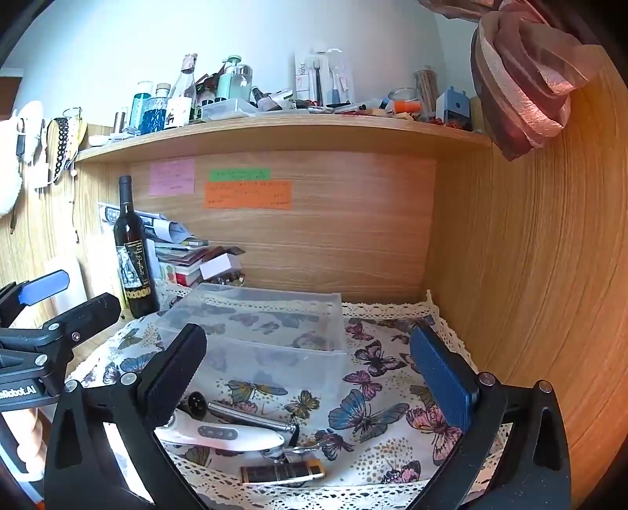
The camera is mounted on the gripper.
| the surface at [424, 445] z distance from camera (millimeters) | 182 |
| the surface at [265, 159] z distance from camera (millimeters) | 485 |
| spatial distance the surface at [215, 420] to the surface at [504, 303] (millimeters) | 378 |
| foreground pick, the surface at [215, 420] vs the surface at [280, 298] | surface at [215, 420] |
